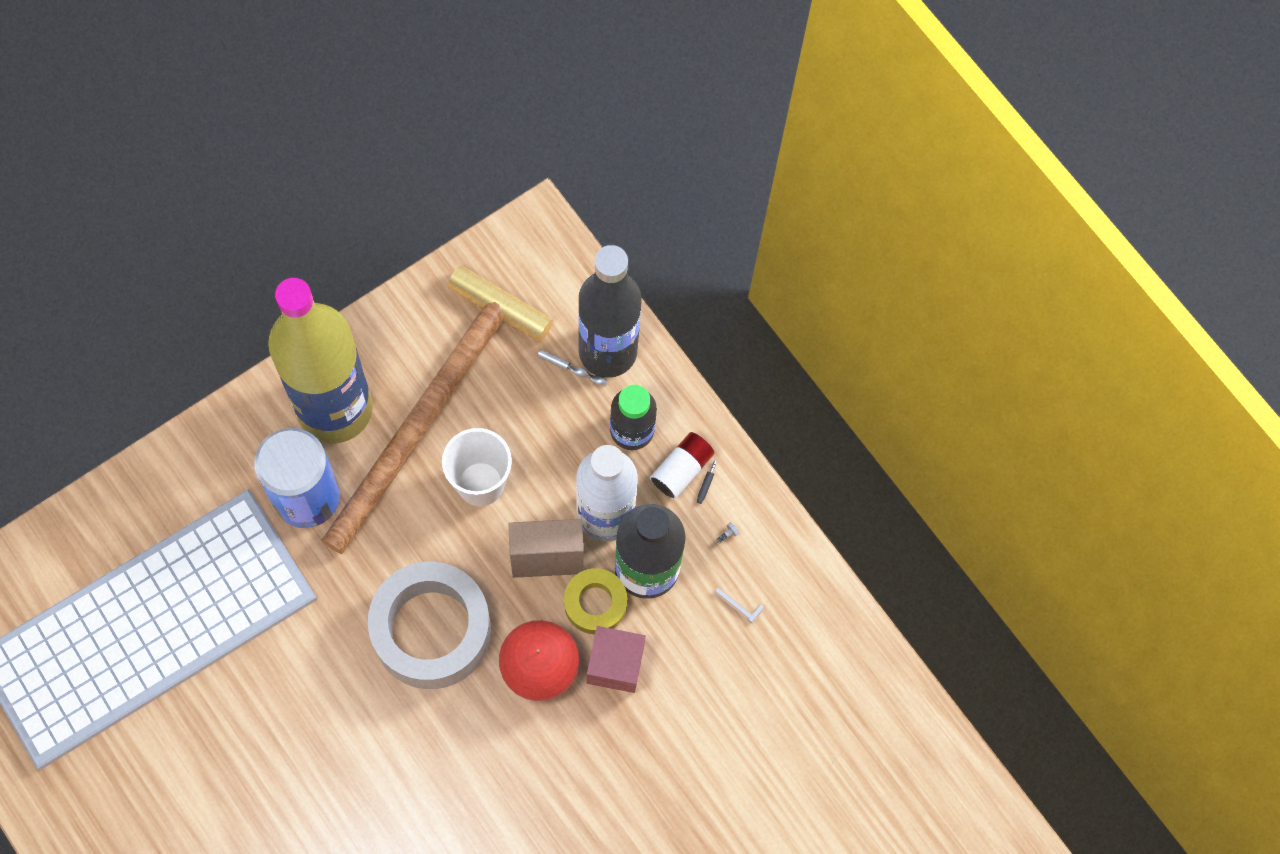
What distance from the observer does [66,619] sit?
1.89m

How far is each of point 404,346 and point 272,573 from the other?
10.56 inches

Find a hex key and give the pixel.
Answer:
(739, 607)

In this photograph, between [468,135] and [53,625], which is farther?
[468,135]

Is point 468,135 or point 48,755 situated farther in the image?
point 468,135

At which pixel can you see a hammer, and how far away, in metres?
(437, 394), 1.958 metres

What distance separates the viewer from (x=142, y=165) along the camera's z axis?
3.00 metres

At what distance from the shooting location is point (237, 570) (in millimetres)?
1906

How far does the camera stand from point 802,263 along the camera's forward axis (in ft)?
8.75

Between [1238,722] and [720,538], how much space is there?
75.4 centimetres

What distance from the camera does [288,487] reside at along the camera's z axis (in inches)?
71.81

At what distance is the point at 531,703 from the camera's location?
6.203 ft

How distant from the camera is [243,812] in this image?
1.85m

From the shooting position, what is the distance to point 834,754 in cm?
188.4

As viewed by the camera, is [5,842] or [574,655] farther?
[5,842]

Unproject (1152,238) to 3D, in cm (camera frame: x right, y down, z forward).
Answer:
(78.1, -28.7, 301.6)

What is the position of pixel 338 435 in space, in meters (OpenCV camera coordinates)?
(-0.296, 0.008, 1.945)

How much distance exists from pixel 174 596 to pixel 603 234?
1249 mm

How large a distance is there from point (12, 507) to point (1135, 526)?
62.11 inches
